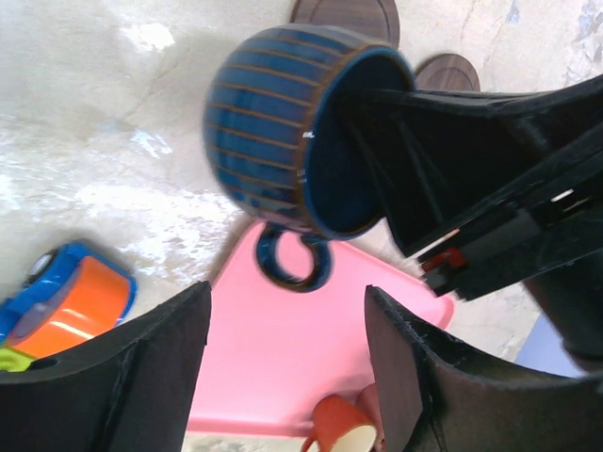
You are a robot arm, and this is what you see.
I need the distance from the fingertips to the pink tray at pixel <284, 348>. Answer: 22.9 centimetres.
Would a 8 centimetres advance of the TCP along its approach vector fall short of the dark brown round wooden coaster at pixel <371, 18>? Answer: Yes.
How far is the orange cup at pixel <342, 428> displaced sideways from the gripper fingers? Answer: Right 4.4 centimetres.
how much to nudge the hand left or right for the tan cup at pixel <367, 402> Answer: Right 8.0 centimetres.
Looking at the image, is the dark brown round wooden coaster at pixel <371, 18> situated on the gripper's left or right? Answer: Right.
Question for the scene: gripper goes 10 centimetres ahead in its facing direction — is the tan cup at pixel <367, 402> still beyond it? Answer: No.
How far should I advance the hand so its fingertips are level with the orange cup at pixel <342, 428>? Answer: 1.6 centimetres.
